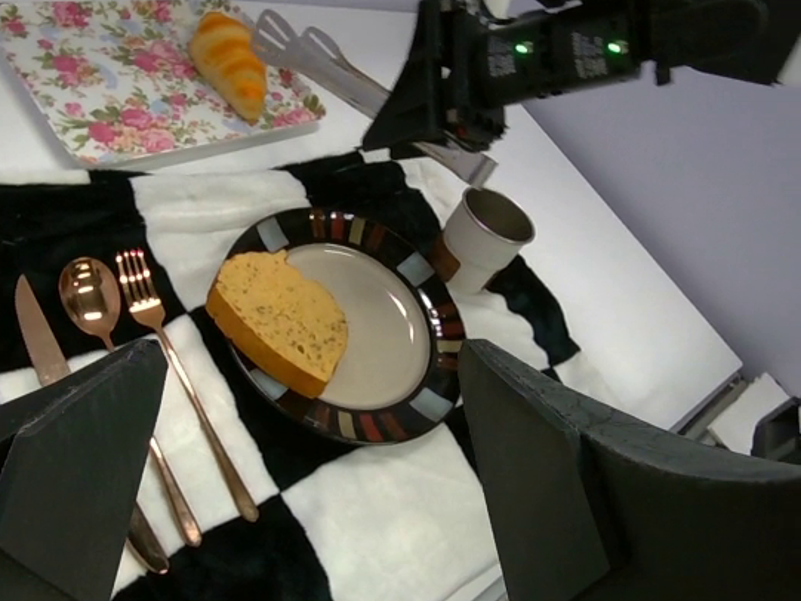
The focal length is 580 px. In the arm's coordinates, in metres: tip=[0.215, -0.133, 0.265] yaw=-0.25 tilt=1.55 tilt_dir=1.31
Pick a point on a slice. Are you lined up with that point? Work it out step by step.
Slice: pixel (279, 316)
Going straight down, the gripper lands at: (152, 563)
Gap right in the image ≈ 0.056 m
Gap up in the image ≈ 0.165 m
Image right, in the arm's axes = (cos(yaw), sin(yaw)) = (cos(-0.25), sin(-0.25)) = (0.969, -0.247)
Image up, in the arm's axes = (-sin(yaw), cos(yaw)) = (0.247, 0.969)
Move = gap right × image right + gap up × image up = 0.056 × (0.969, -0.247) + 0.165 × (0.247, 0.969) = (0.095, 0.146) m
Target = tip + move = (0.215, -0.133) + (0.095, 0.146) = (0.310, 0.013) m
Length of the move = √(0.095² + 0.146²) = 0.174 m
Lined up (within 0.02 m)? 0.174 ≥ 0.02, so no
